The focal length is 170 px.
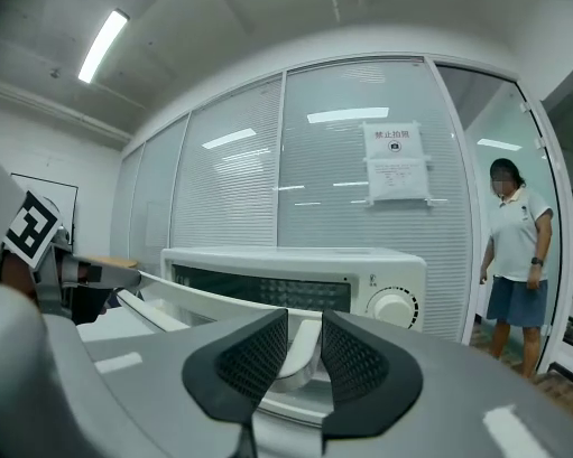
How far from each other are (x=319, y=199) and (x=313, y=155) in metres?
0.27

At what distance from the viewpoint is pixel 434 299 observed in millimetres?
619

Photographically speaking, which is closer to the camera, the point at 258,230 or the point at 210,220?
the point at 258,230

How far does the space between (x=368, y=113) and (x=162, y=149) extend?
2090mm

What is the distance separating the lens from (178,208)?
1.35 m

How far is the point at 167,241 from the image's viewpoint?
1381 mm

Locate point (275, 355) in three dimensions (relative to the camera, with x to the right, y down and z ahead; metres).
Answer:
(-0.009, 0.079, 0.092)

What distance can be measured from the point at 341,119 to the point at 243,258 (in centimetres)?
101.7

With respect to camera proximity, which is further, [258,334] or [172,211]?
[172,211]

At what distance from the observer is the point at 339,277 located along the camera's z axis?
16.5 centimetres

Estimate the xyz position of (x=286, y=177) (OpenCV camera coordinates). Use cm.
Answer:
(-0.3, -30.4, 97.1)

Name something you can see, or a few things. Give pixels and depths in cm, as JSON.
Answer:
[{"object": "control knob", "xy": [394, 308], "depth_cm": 12.7}]

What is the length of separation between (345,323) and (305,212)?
2.765 ft

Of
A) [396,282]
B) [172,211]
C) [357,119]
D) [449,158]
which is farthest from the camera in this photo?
[172,211]

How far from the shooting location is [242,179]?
3.586 feet

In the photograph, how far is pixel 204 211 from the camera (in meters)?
1.22

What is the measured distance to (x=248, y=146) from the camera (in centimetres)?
110.4

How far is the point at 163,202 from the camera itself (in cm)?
147.6
